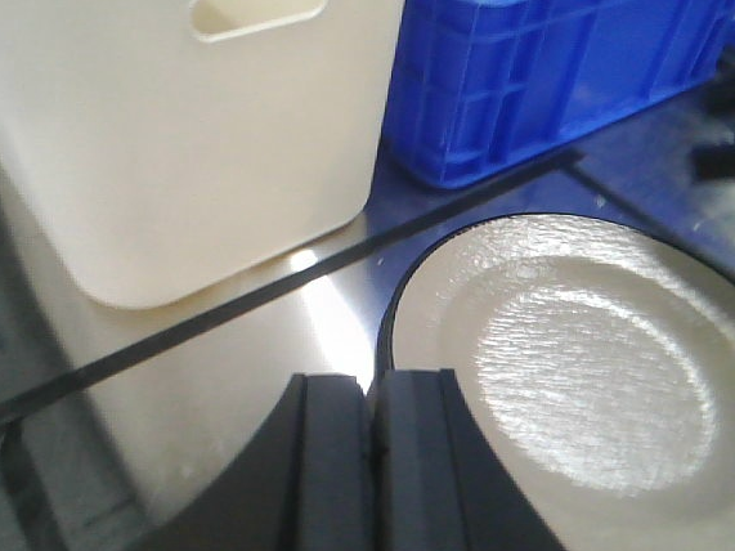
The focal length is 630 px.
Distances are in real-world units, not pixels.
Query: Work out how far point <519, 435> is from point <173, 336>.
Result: 8.6 inches
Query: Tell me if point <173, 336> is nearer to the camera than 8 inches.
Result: no
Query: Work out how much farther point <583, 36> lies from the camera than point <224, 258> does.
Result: 3.3 inches
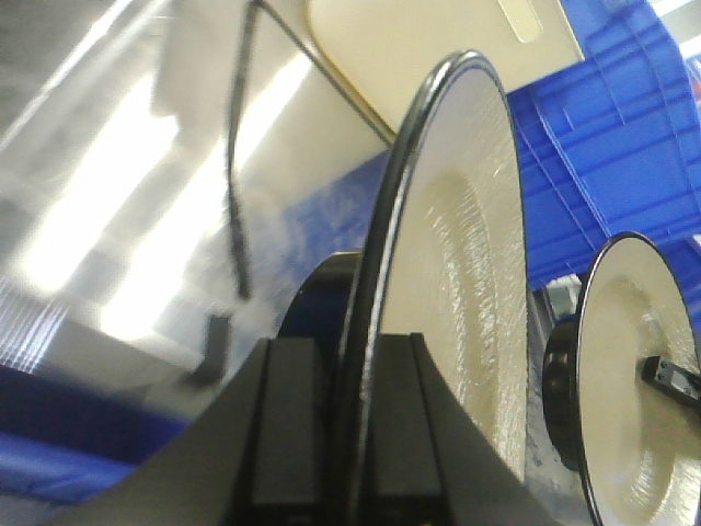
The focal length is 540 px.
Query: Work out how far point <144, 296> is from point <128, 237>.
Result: 1.4 inches
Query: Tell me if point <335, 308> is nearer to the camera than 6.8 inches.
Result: yes
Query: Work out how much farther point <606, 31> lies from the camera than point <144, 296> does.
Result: 15.8 inches
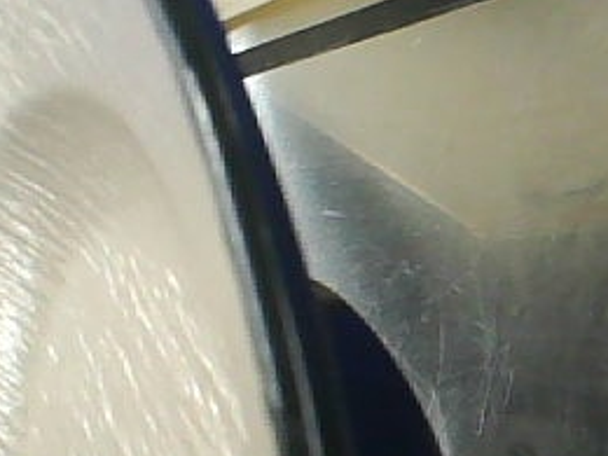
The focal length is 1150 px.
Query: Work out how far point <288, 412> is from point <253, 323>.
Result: 0.3 inches
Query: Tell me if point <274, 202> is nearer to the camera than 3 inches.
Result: no
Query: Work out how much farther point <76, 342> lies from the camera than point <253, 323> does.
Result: 3.9 inches
